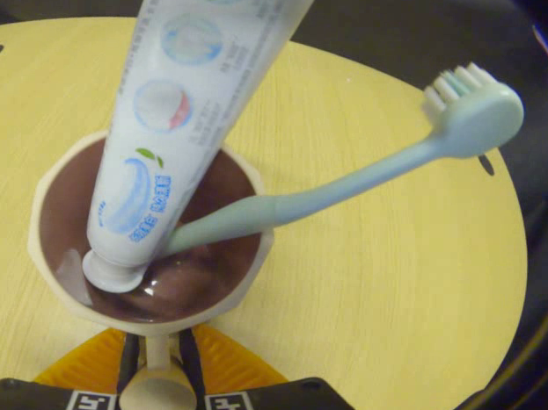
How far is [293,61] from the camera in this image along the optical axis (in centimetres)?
36.4

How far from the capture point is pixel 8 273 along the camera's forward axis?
0.409 ft

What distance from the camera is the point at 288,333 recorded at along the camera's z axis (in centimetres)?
18.5

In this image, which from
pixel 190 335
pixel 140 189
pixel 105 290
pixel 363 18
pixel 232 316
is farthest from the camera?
pixel 363 18

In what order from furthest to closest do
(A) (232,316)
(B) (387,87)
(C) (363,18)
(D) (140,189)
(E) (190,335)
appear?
(B) (387,87) → (C) (363,18) → (A) (232,316) → (E) (190,335) → (D) (140,189)

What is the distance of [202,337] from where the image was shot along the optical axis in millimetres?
111

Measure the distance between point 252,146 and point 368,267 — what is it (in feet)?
0.526

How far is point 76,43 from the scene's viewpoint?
0.863 feet

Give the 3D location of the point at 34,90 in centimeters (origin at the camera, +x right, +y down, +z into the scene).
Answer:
(-25.2, -15.2, 20.5)

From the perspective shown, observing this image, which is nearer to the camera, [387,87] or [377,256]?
[377,256]

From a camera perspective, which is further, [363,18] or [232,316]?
[363,18]

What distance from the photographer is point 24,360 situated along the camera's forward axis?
0.337 feet

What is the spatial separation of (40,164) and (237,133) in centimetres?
18.3

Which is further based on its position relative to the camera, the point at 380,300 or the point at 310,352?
the point at 380,300

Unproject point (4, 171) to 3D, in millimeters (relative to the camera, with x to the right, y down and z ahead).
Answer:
(-222, -32, 155)

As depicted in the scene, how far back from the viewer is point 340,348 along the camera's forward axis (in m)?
0.193

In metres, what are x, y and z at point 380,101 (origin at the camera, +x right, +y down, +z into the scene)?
(0.179, -0.168, 0.386)

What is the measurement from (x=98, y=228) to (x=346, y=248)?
201mm

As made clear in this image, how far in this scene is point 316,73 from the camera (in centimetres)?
36.5

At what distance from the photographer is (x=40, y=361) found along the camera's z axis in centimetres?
10.8

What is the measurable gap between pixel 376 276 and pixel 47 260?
0.240 metres

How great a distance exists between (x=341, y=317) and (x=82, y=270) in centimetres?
18.9

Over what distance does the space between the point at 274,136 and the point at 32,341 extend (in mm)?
284
